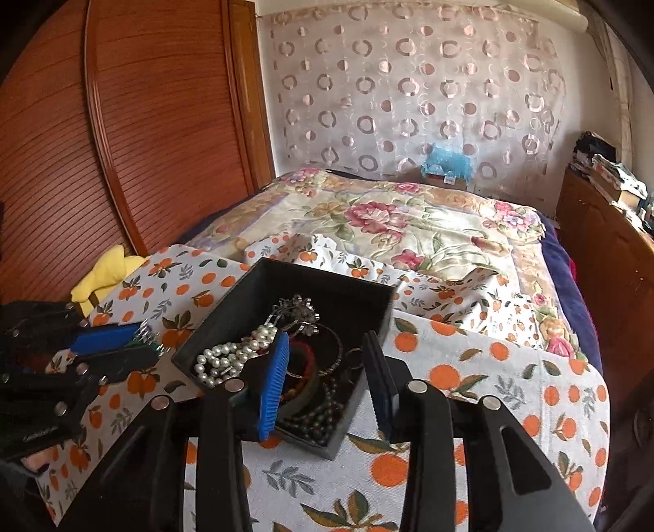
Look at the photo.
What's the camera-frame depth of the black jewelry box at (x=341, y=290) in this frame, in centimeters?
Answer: It's roughly 20.5 cm from the lens.
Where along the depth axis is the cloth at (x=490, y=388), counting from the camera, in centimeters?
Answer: 16.3 cm or so.
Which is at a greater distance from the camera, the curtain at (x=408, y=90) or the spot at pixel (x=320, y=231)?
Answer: The more distant is the curtain at (x=408, y=90).
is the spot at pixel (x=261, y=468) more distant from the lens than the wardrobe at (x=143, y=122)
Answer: no
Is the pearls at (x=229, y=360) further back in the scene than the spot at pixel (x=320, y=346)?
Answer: no
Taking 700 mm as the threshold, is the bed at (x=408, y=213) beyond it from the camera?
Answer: yes
